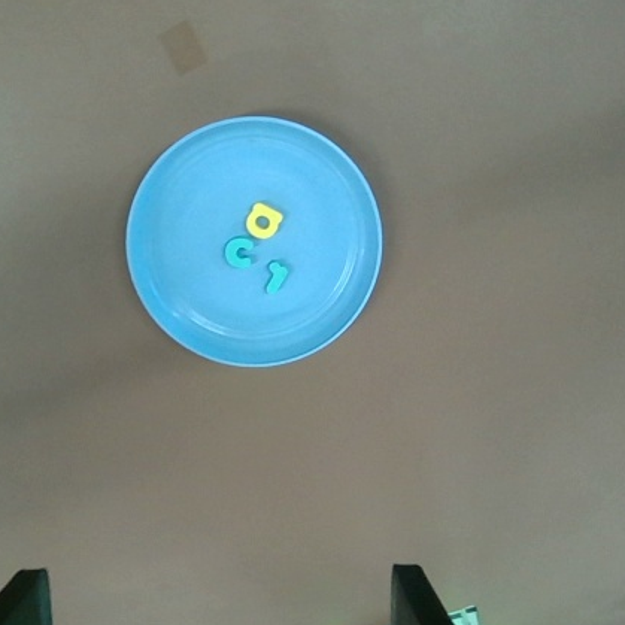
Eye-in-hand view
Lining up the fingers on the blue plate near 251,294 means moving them 0 cm right and 9 cm up.
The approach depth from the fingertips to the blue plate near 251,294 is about 33 cm.
